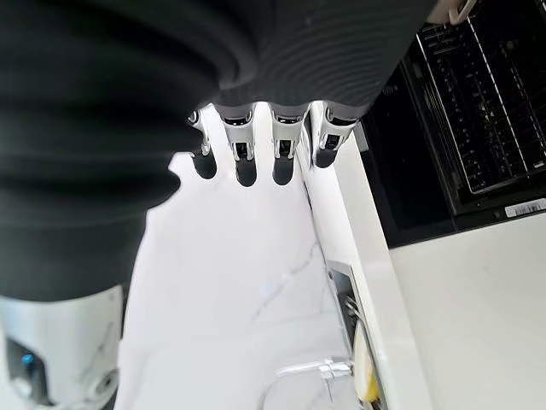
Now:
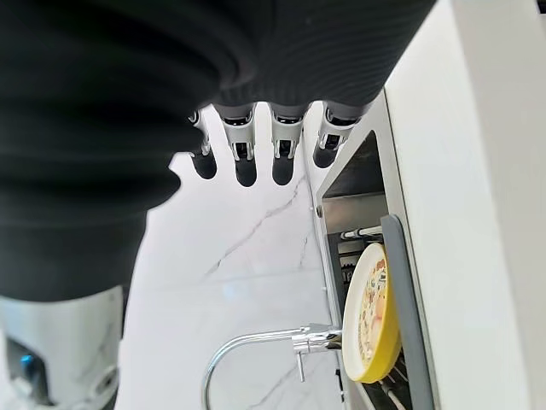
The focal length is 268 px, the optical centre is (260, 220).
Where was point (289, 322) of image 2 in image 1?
[316, 356]
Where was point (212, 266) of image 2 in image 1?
[253, 315]
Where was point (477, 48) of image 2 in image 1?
[380, 263]
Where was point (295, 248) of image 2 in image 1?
[315, 296]
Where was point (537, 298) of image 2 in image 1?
[414, 367]
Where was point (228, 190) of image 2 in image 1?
[259, 254]
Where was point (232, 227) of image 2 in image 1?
[265, 283]
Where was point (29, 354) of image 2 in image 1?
on the gripper
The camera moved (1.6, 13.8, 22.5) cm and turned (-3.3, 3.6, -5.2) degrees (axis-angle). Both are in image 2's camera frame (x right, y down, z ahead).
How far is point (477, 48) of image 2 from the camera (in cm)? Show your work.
In image 1: (380, 263)
Lens distortion: small
With the camera's turn undone = (380, 263) rotated by (3.3, -3.6, 5.2) degrees = (356, 256)
Parallax in y = 256 − 48 = 208 px
Pixels from centre = 256 − 220 = 36 px
Depth = (focal length × move down − pixels from centre × move ahead) ÷ parallax = (268 × 13.8 − 36 × 22.5) ÷ 208 = (3698.4 − 810) ÷ 208 = 2888.4 ÷ 208 = 13.9 cm
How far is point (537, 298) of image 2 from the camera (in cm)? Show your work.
In image 1: (414, 367)
Lens distortion: small
With the camera's turn undone = (414, 367) rotated by (3.3, -3.6, 5.2) degrees = (376, 355)
Parallax in x = 376 − 537 = -161 px
Pixels from centre = 376 − 260 = 116 px
Depth = (focal length × move right − pixels from centre × move ahead) ÷ parallax = (268 × 1.6 − 116 × 22.5) ÷ (-161) = (428.8 − 2610) ÷ (-161) = -2181.2 ÷ (-161) = 13.5 cm
